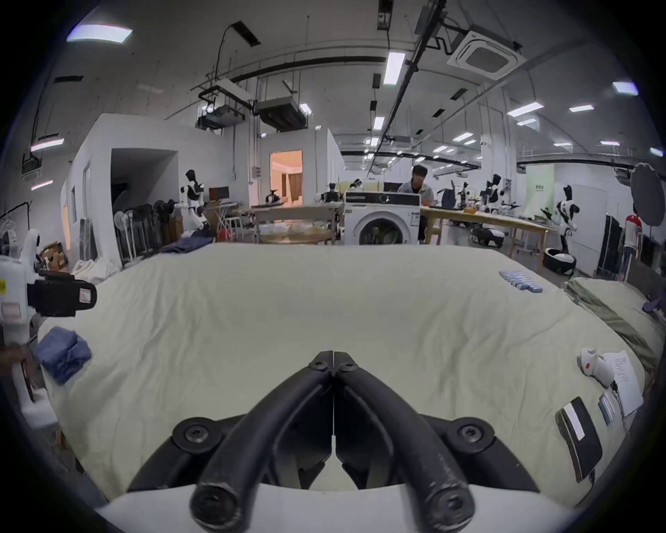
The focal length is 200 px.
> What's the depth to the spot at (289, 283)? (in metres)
0.58 meters
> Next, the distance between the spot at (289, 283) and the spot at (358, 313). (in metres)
0.24 meters
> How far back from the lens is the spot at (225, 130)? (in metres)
4.76 meters
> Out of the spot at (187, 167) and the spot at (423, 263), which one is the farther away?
the spot at (187, 167)
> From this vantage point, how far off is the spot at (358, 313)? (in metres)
0.43 meters
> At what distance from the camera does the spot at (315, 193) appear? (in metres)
6.10 meters
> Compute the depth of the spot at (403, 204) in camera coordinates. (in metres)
1.38 meters
